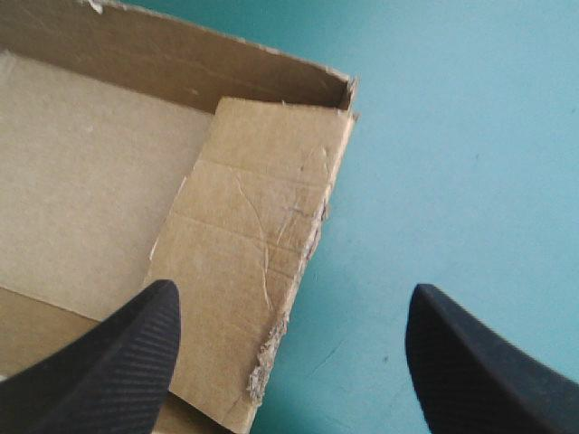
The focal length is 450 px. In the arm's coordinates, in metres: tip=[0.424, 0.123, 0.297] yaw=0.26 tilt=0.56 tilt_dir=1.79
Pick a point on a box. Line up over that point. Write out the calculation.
Box: at (172, 148)
Going straight down, the gripper lands at: (284, 300)
Offset right in the picture ≈ -0.084 m
Offset up in the picture ≈ 0.107 m
Picture right, in the arm's axes = (cos(yaw), sin(yaw)) = (cos(0.26), sin(0.26)) = (0.966, 0.257)
Picture up, in the arm's axes = (-sin(yaw), cos(yaw)) = (-0.257, 0.966)
Move = offset right * picture right + offset up * picture up = -0.084 * (0.966, 0.257) + 0.107 * (-0.257, 0.966) = (-0.109, 0.082) m
New position = tip + move = (0.424, 0.123) + (-0.109, 0.082) = (0.315, 0.205) m
Length of the move = sqrt((-0.109)^2 + 0.082^2) = 0.136 m
Already lined up (within 0.02 m)? 0.136 >= 0.02, so no
